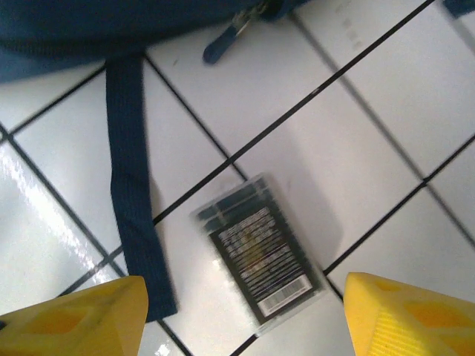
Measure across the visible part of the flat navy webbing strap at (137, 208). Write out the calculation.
True size ≈ 16.7 cm
Endpoints: (117, 63), (153, 320)
Apparent size = √((153 - 117)² + (320 - 63)²) = 260 px
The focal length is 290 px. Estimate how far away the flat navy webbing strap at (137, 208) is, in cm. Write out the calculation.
Depth = focal length × true size / apparent size = 290 × 16.7 / 260 = 18.6 cm
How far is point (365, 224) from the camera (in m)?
0.203
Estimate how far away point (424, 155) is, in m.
0.211
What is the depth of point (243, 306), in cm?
19.0
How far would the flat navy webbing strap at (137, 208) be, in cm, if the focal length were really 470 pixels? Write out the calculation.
Depth = focal length × true size / apparent size = 470 × 16.7 / 260 = 30.2 cm
